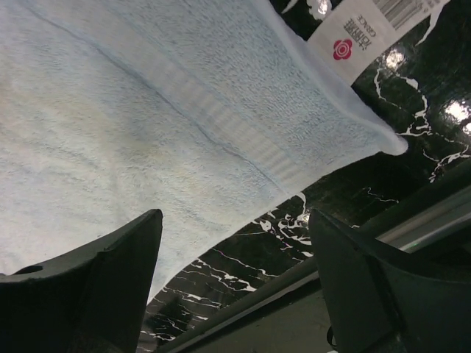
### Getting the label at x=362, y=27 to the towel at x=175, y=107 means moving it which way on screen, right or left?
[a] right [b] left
b

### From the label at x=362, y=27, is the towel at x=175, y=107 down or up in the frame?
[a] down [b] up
a

